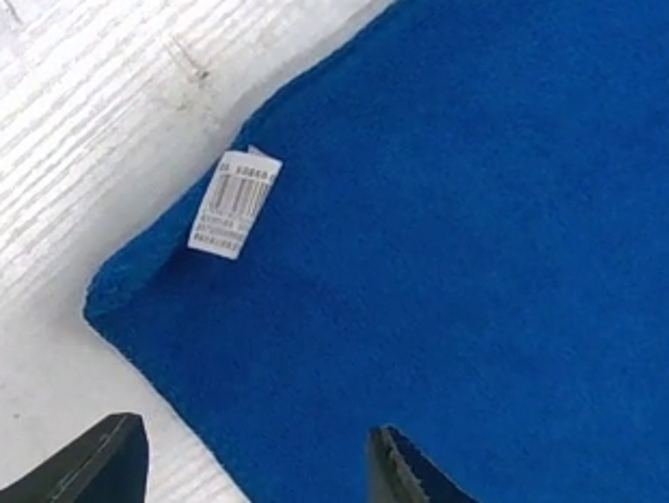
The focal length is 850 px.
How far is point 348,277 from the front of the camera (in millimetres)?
217

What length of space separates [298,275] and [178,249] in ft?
0.101

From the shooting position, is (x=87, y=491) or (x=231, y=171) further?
(x=231, y=171)

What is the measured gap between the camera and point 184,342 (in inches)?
8.37

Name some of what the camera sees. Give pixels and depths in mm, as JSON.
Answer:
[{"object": "white tag", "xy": [242, 206], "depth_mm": 206}]

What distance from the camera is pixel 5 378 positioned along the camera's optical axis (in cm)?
20.7

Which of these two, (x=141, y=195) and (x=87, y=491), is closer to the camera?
(x=87, y=491)

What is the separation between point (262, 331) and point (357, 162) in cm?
4.8

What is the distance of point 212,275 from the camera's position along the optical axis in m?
0.211

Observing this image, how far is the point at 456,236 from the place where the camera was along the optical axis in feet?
0.721

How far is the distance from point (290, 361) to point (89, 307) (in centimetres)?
5.2

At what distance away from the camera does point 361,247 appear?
0.710ft

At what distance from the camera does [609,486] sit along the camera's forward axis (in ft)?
0.780

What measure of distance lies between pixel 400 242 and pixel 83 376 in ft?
0.286

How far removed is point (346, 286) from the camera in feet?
0.713

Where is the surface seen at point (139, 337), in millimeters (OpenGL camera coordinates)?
(-49, -22, -210)

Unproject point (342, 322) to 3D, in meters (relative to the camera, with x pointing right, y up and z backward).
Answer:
(0.002, -0.019, -0.219)

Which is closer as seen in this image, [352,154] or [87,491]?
[87,491]
